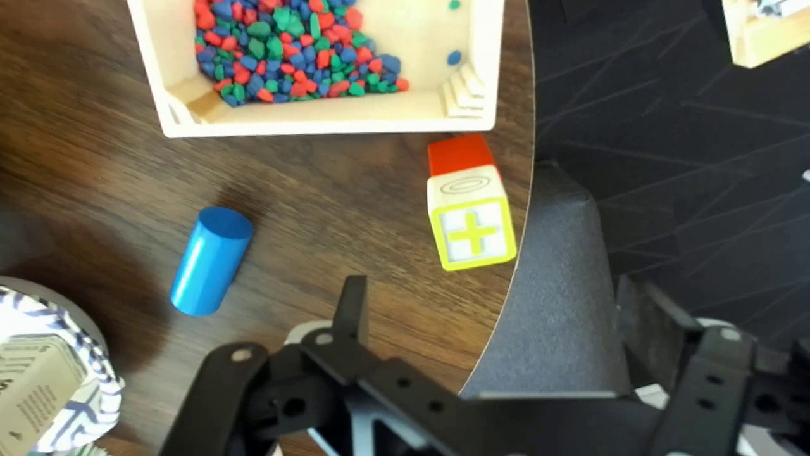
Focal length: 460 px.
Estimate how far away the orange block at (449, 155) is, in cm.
23.0
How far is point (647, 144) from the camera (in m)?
1.347
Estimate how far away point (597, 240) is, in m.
1.132
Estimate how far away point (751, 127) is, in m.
1.317
